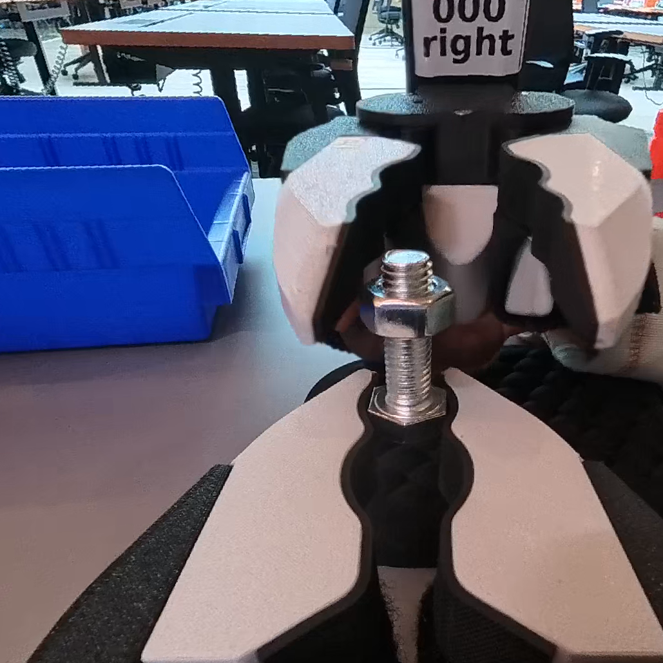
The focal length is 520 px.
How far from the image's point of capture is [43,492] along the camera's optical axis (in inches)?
9.23

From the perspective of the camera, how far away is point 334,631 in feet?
0.210

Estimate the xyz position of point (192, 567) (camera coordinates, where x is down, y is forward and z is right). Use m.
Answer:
(0.035, 0.075, -0.020)

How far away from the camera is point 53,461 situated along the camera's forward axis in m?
0.251

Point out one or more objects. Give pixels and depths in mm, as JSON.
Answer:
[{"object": "blue bin", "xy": [8, 221], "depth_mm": 288}, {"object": "silver nut", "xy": [410, 311], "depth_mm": 94}, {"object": "silver bolt", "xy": [408, 361], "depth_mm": 102}]

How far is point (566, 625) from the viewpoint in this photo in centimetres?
5.8

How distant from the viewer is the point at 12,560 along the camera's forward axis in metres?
0.204

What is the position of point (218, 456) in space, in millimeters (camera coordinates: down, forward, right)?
(61, 246, -51)

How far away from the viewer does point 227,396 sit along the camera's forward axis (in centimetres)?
28.6

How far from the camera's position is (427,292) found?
97 mm

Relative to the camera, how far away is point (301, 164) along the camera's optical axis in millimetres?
142

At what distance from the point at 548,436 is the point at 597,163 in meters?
0.069
